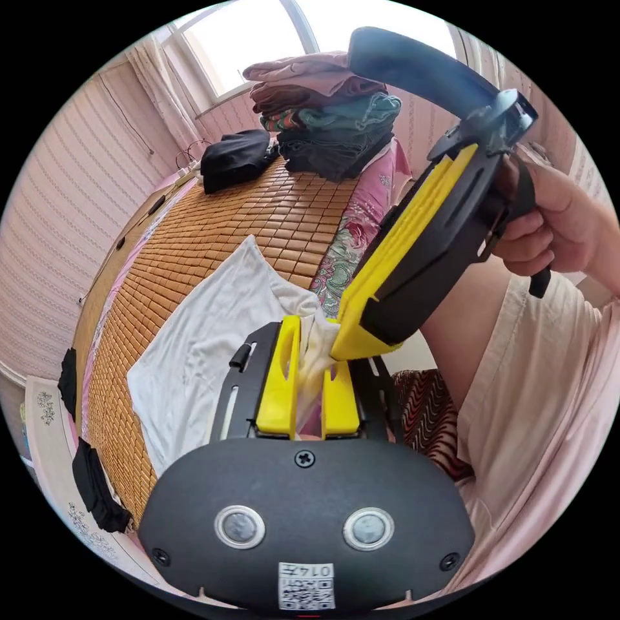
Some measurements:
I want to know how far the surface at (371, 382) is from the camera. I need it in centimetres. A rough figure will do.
8 centimetres.

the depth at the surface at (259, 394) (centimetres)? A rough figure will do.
7 centimetres.

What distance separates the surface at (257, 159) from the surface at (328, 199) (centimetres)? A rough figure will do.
33 centimetres.

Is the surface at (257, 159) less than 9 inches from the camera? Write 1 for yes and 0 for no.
0

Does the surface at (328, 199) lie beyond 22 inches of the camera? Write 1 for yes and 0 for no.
0

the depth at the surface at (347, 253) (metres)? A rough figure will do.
0.33 metres.

